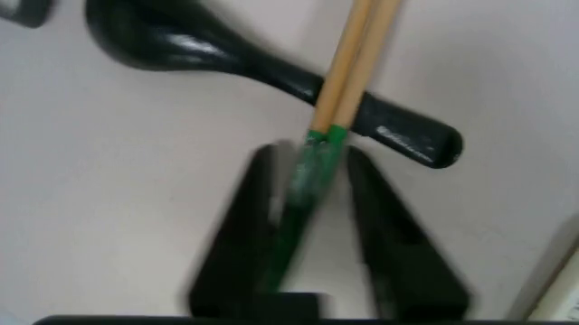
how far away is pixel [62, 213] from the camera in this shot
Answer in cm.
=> 16.1 centimeters.
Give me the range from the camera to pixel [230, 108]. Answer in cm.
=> 13.6 centimeters.
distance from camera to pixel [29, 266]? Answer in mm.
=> 167 millimeters.
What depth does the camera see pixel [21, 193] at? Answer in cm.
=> 16.1 centimeters.
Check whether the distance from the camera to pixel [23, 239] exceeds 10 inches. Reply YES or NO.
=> NO.
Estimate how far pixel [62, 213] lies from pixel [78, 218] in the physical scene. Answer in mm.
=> 9 millimeters.
